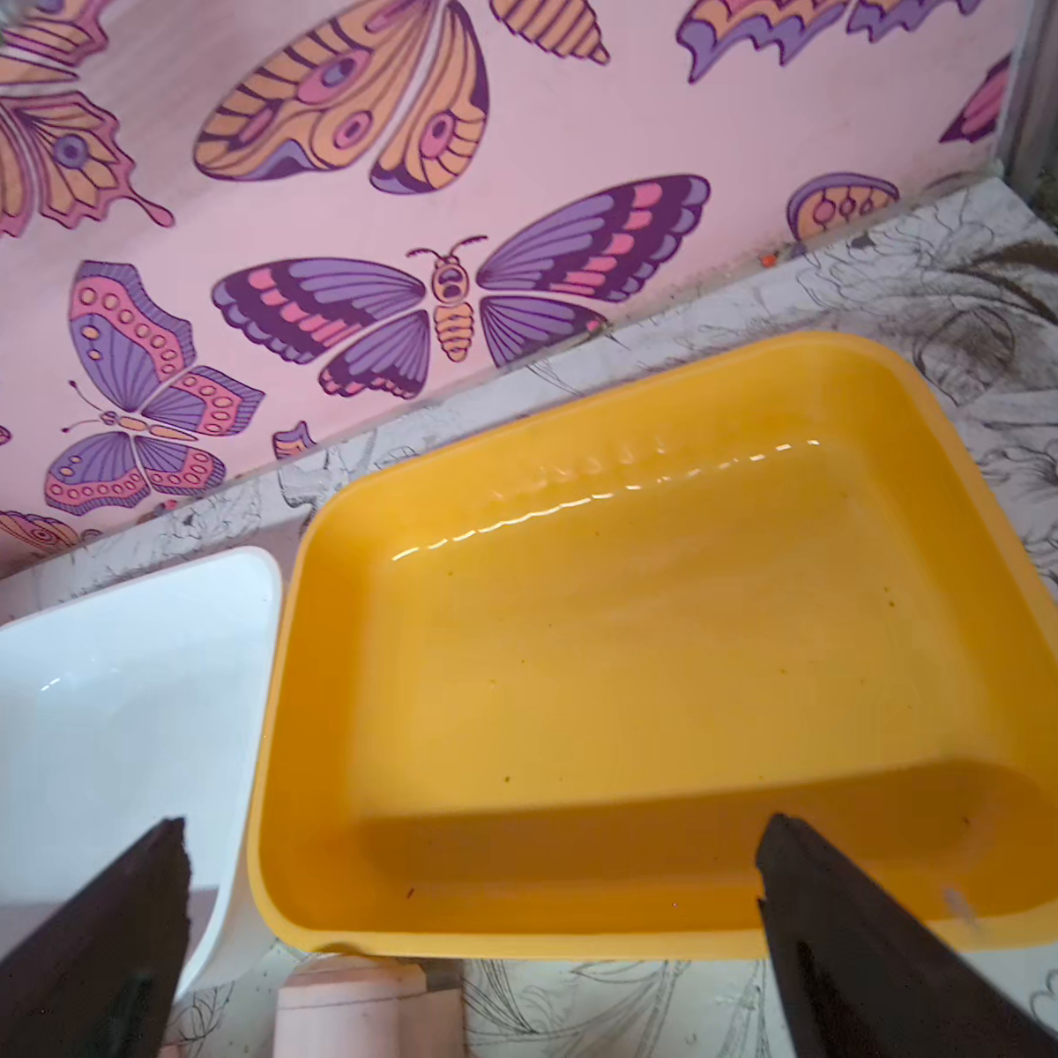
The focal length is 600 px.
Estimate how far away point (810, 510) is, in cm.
32.8
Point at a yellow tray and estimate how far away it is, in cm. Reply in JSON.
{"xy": [691, 607], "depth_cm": 33.2}
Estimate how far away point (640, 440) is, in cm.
36.0
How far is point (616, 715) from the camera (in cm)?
32.2
